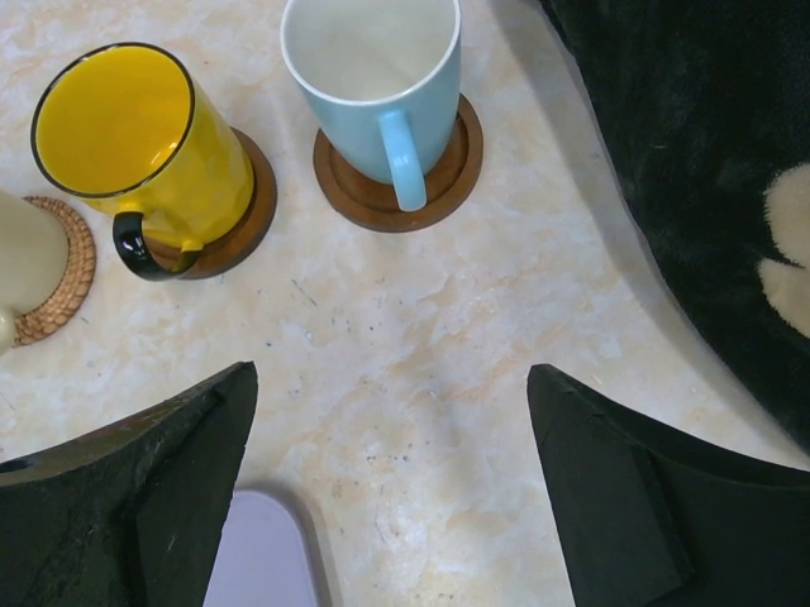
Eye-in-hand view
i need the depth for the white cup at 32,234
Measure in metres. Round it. Around 0.31 metres.
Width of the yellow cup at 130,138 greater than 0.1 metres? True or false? False.
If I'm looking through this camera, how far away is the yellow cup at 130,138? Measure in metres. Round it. The depth is 0.30 metres.
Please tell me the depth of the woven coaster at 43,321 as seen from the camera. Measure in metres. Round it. 0.33 metres, roughly.
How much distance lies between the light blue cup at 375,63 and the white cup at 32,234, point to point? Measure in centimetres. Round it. approx 24 centimetres
